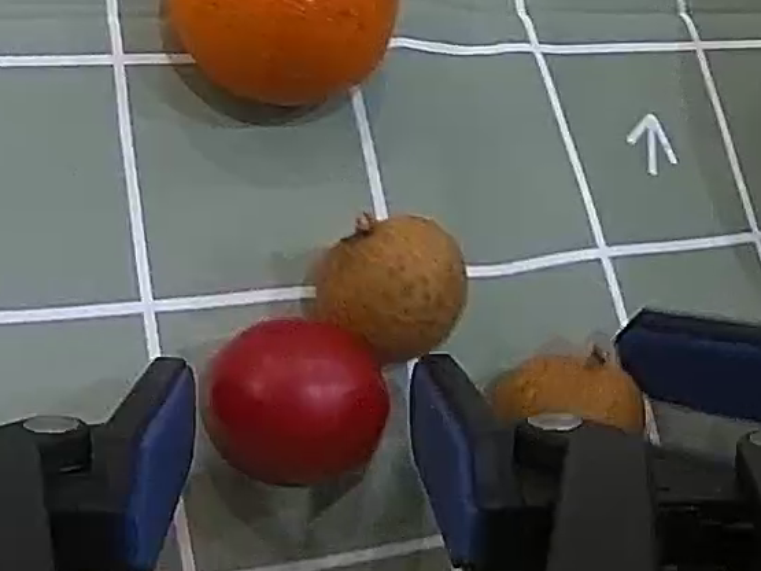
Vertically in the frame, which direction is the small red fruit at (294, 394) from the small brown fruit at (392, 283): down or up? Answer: down
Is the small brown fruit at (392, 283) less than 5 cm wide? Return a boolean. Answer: true
